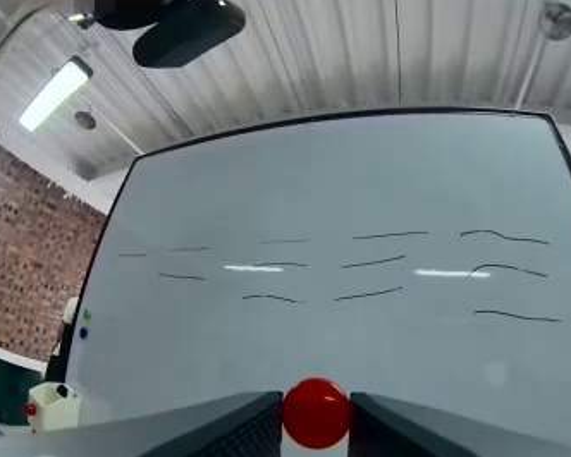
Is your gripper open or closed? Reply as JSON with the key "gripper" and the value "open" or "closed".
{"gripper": "closed"}

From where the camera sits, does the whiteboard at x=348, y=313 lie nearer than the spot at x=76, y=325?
Yes

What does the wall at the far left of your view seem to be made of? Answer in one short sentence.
It seems to be made of brick.

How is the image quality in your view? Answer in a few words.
Somewhat soft, with wide-angle distortion.

